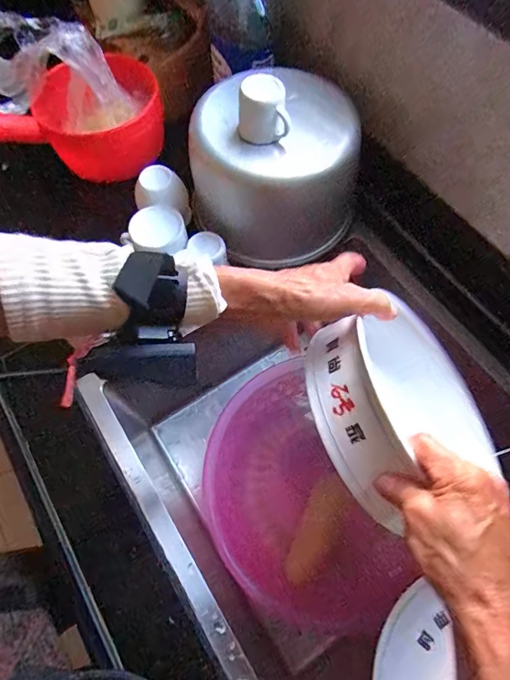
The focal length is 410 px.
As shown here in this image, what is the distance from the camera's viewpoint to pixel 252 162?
0.47m

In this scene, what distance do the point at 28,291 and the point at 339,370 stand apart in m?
0.22

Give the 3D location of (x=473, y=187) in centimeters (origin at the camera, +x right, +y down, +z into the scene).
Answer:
(26.7, -18.5, 50.2)

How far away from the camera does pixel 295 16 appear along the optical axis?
0.56 metres

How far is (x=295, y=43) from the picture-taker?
582 mm

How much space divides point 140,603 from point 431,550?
30.7 centimetres

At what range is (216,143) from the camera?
0.48m

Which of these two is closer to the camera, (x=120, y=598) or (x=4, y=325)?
(x=4, y=325)

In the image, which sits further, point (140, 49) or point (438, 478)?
point (140, 49)

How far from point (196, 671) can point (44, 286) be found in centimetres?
37.1

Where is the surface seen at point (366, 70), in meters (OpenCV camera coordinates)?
(0.133, -0.321, 0.493)

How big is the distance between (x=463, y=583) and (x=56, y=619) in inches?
14.22

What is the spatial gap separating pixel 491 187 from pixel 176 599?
0.58m

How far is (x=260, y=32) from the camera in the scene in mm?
573

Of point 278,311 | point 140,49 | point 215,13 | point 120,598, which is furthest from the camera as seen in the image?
point 140,49

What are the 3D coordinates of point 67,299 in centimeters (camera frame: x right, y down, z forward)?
(-11.5, -2.5, 25.3)

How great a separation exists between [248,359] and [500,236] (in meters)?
0.41

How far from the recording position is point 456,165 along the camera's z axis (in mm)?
498

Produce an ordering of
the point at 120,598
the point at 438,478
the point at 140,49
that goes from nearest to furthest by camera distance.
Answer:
the point at 438,478, the point at 120,598, the point at 140,49

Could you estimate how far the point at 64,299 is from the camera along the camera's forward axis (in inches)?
9.93

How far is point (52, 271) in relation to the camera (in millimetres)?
246

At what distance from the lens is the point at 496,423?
1.697ft

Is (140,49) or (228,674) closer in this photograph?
(228,674)
